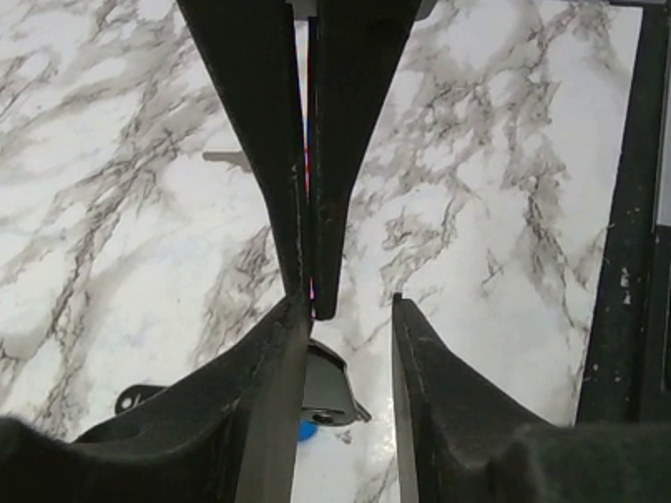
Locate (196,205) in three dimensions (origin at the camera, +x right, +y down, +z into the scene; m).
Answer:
(-0.094, -0.032, 0.449)

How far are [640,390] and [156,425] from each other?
0.310m

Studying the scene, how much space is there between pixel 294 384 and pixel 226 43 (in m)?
0.065

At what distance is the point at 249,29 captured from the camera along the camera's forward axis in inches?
4.16

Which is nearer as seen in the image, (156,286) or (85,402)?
(85,402)

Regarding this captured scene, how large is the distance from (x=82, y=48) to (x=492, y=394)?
0.596 meters

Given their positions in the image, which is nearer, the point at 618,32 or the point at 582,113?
the point at 582,113

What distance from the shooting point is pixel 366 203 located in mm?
428

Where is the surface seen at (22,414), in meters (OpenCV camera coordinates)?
(-0.172, 0.089, 0.369)

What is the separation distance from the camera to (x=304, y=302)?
0.505ft

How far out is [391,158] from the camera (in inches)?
17.71

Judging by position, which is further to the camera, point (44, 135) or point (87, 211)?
point (44, 135)

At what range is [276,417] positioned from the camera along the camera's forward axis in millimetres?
108

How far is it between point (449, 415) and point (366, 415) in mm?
251

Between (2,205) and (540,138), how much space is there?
1.263ft

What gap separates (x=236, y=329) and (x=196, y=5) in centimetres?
29.6

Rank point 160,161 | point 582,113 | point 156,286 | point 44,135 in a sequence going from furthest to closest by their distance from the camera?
point 44,135, point 160,161, point 582,113, point 156,286

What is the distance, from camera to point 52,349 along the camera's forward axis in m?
0.393

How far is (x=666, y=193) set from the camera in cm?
39.7

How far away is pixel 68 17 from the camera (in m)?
0.628

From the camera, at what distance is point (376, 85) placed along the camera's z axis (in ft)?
0.393

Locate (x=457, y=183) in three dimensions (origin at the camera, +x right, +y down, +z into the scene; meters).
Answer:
(0.081, -0.045, 0.427)

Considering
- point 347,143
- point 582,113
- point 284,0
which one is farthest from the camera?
point 582,113
